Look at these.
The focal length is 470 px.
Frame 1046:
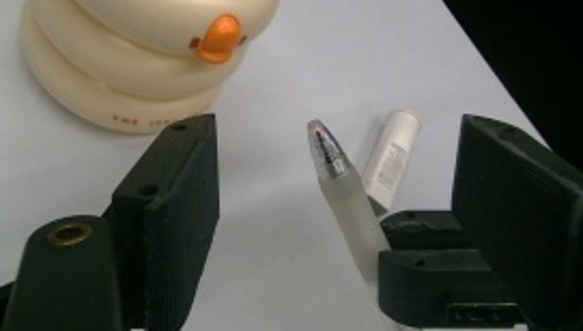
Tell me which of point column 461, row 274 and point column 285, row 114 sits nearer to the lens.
point column 461, row 274

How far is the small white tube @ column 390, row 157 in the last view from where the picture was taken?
0.307 metres

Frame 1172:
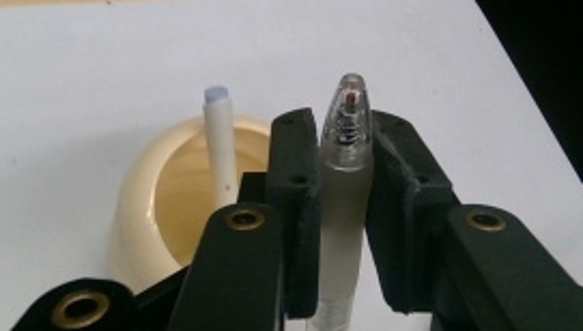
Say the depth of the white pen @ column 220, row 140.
0.210 metres

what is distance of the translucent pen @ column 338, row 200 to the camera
0.105 metres

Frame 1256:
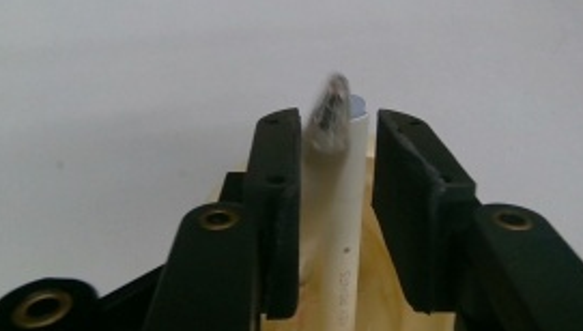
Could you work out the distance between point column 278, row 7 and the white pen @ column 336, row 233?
0.177 metres

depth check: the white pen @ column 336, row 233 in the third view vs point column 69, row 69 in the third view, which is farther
point column 69, row 69 in the third view

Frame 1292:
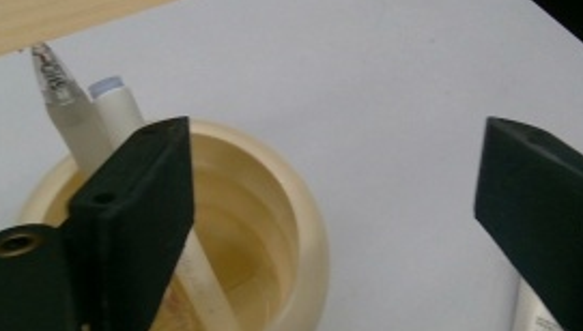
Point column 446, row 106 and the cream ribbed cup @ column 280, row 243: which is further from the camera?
point column 446, row 106

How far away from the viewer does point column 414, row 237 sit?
0.269 metres

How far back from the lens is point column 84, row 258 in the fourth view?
0.070 metres

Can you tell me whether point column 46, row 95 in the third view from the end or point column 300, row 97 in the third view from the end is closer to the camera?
point column 46, row 95 in the third view from the end

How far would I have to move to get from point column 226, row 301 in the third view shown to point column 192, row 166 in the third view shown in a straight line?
0.172 metres

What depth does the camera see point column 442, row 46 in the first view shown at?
0.465 metres

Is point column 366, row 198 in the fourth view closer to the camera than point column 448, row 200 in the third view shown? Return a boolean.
false

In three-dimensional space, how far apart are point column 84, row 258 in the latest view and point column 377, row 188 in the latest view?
0.226 metres

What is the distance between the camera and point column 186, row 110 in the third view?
0.234 metres

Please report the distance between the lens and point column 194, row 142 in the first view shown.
0.094 metres

